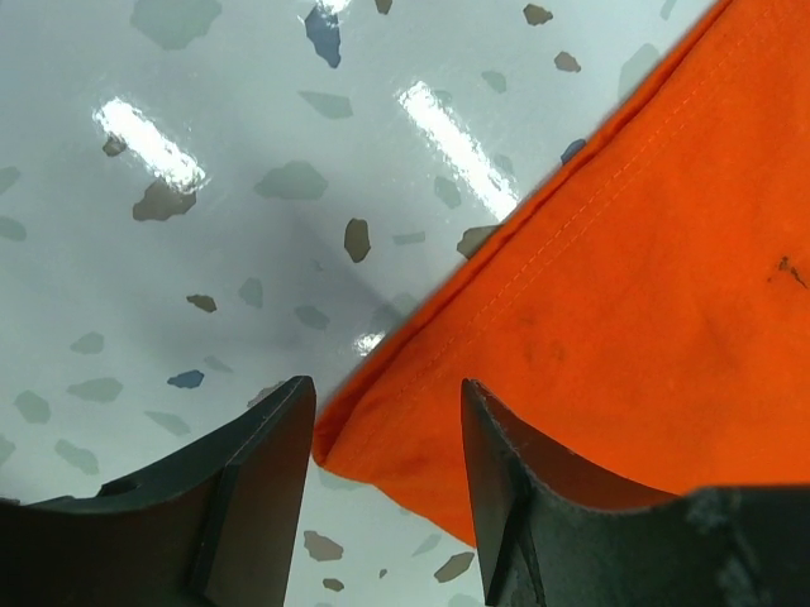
Looking at the image, is the orange cloth @ x=630, y=312 situated on the gripper's left or right? right
Can you tell how far the orange cloth @ x=630, y=312 is from the camera in centimetres? Roughly is fine. 18
